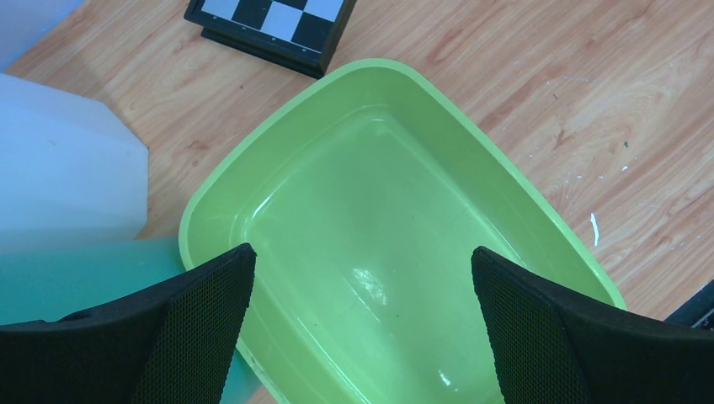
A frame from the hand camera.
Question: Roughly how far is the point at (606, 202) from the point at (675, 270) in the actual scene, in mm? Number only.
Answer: 95

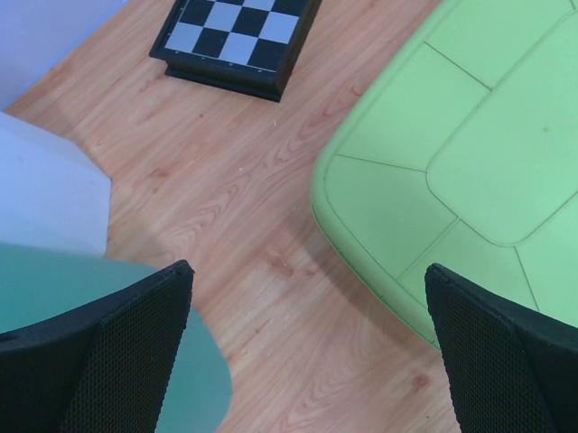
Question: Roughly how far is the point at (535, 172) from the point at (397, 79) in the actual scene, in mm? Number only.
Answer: 135

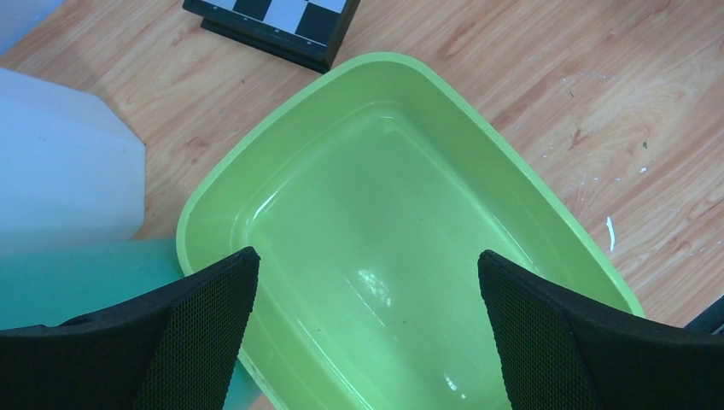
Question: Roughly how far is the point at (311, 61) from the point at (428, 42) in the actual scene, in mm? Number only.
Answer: 126

